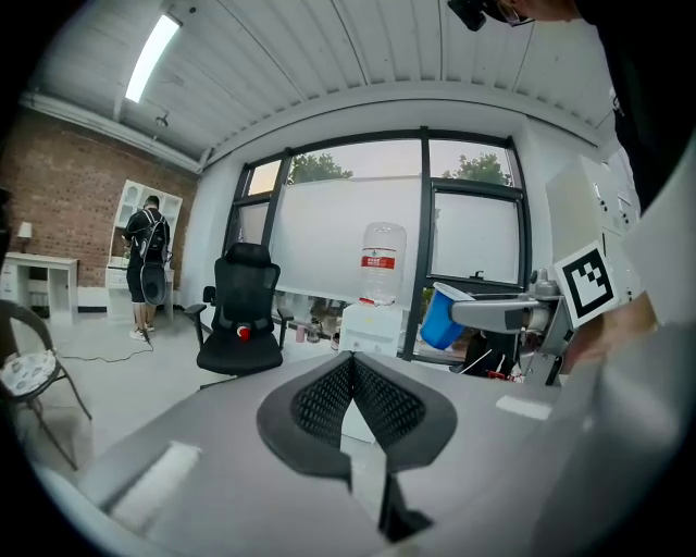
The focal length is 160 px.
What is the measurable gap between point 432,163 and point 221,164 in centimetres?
287.5

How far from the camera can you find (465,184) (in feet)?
3.523

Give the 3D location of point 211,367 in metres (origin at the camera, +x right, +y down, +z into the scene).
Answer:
(-0.729, 0.484, 0.652)

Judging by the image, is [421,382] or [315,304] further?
[315,304]

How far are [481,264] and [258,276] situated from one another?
175.7 cm

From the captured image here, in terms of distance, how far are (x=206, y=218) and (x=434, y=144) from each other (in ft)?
9.716

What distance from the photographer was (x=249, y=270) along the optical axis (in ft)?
3.807

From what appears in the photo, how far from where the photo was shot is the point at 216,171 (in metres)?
1.879

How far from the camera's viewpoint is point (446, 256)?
3.872ft

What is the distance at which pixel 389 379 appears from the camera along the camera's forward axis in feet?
0.245

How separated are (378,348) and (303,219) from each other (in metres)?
1.454

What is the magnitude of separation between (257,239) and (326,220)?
38.34 inches

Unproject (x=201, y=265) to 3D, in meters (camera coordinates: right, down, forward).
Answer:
(-2.010, -0.137, 1.799)

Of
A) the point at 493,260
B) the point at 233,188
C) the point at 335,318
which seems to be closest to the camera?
the point at 493,260

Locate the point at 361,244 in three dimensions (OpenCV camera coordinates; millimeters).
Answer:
(111, -283, 1438)

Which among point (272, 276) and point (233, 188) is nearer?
point (272, 276)

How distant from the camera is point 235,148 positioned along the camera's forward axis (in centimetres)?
171.4

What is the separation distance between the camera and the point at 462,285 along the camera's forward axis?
109.4 centimetres

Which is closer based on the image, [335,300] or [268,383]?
[268,383]

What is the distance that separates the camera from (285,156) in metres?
1.725

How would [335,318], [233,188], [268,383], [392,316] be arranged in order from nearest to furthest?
[268,383]
[392,316]
[335,318]
[233,188]

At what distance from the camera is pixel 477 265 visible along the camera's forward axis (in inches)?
43.25

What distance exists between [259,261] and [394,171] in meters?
1.432
